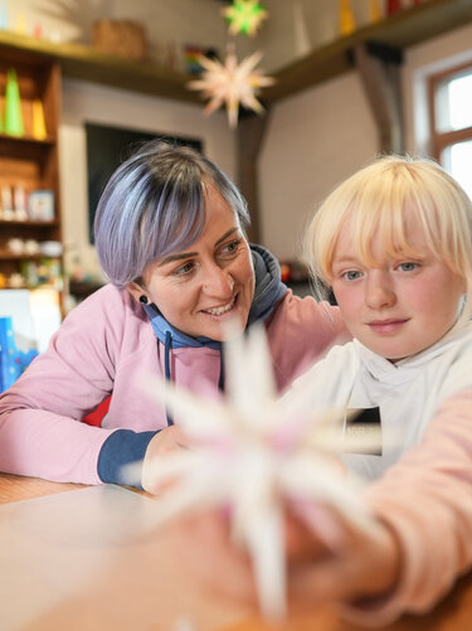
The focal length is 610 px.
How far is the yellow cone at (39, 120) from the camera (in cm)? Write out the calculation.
Opposite edges: (39, 99), (39, 140)
Physical size ≈ 30.8 cm
Apparent size = 140 − 99 = 41 px
Distance = focal length × physical size ÷ apparent size = 610 × 30.8 ÷ 41 = 458.2 cm
